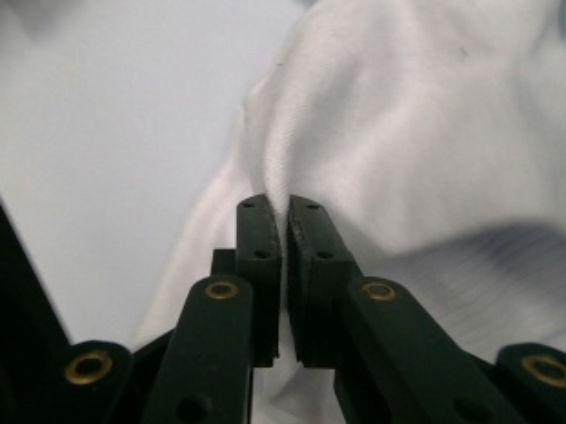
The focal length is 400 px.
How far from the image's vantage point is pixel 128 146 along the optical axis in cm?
18.5

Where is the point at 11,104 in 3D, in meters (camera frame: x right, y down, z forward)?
(-0.161, -0.064, 0.219)

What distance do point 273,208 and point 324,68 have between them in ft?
0.18

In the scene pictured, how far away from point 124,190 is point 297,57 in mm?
97

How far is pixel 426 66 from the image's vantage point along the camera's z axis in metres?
0.13

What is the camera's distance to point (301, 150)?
133 mm

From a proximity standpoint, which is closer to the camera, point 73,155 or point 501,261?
point 501,261

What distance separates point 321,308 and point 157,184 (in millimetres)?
119

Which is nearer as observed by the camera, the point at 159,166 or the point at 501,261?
the point at 501,261

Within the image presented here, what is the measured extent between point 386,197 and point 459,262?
2.6 cm

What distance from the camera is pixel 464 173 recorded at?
0.11 meters

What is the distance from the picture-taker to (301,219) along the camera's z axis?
9.8 cm

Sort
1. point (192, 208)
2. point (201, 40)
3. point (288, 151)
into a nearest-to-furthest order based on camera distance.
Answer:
point (288, 151) < point (192, 208) < point (201, 40)

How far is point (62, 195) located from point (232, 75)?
103 millimetres

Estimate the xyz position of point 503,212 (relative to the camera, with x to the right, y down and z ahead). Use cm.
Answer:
(5.6, 0.0, 10.6)

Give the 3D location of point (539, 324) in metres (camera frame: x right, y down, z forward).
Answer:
(0.062, 0.027, 0.101)

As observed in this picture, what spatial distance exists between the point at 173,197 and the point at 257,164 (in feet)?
0.16

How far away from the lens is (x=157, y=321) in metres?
0.16

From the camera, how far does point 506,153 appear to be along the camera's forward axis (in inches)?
4.39

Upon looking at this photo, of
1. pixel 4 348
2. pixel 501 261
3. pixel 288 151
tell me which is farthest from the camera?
pixel 4 348

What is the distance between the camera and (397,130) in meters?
0.12

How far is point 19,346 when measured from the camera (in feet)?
0.76

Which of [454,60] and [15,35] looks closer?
[454,60]
